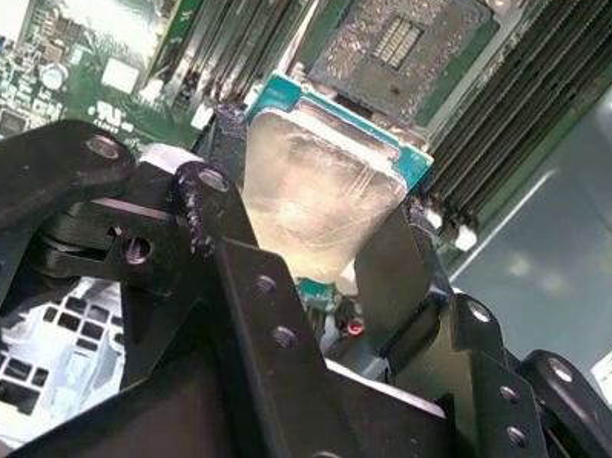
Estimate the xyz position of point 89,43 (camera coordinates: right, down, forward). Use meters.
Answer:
(-0.090, -0.077, 0.247)

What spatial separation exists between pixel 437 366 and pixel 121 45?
198 mm

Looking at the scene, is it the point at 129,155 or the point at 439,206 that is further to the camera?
the point at 439,206

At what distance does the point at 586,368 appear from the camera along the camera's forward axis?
21.9cm

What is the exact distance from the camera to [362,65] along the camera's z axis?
0.25 m

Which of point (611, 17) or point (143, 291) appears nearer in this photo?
point (143, 291)

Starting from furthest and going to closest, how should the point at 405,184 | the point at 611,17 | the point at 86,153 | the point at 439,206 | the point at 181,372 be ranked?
the point at 439,206 → the point at 611,17 → the point at 405,184 → the point at 86,153 → the point at 181,372

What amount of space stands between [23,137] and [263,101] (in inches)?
2.28

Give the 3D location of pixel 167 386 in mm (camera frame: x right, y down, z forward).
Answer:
(-16, 19, 71)

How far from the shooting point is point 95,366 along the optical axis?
1.007 feet

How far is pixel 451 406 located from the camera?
96 mm

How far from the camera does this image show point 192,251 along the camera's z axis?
9.6 cm

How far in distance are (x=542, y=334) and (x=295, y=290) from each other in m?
0.18

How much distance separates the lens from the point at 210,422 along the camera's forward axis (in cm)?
6.9

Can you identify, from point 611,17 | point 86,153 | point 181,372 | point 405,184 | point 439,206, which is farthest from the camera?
point 439,206

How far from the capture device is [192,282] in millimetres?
93

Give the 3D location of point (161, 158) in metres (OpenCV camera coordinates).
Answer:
(-0.029, -0.014, 0.120)

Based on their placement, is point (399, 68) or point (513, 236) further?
point (513, 236)

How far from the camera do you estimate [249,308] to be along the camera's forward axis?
0.262 ft

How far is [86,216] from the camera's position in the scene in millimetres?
97

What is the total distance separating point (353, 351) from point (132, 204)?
282 mm

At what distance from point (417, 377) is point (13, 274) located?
0.235 feet

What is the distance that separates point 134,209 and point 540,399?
0.08m
